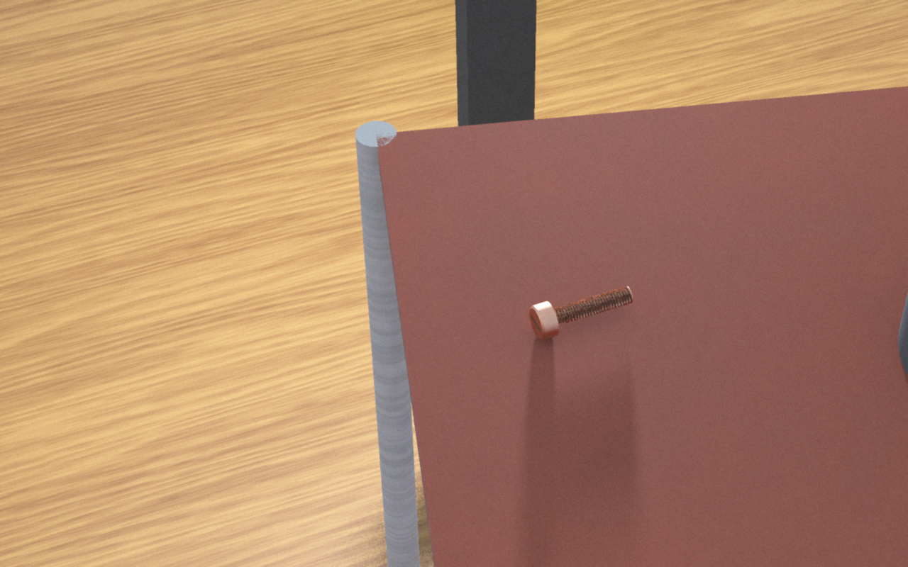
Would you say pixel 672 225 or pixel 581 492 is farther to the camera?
pixel 672 225

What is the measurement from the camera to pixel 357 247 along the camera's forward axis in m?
2.533

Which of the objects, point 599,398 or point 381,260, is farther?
point 381,260

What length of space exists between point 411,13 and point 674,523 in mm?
2636

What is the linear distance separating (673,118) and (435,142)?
0.242 ft

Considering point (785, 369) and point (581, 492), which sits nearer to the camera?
point (581, 492)

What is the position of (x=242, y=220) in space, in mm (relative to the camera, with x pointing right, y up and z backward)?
(-325, 97, -2582)

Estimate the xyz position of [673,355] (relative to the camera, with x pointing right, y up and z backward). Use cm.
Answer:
(5.8, -1.9, -44.1)

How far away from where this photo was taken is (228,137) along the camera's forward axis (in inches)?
107.57

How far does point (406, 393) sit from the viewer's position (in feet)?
1.922

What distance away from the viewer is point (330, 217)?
258.5 centimetres

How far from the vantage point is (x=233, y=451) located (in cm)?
224.4

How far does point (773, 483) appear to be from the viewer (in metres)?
0.409

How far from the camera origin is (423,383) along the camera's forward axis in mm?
435

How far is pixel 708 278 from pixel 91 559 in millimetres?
1774

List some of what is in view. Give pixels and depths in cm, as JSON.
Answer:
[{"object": "bolt", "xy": [579, 310], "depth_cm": 44.5}]

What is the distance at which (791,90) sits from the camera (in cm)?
279.5

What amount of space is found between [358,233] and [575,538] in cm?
216.9
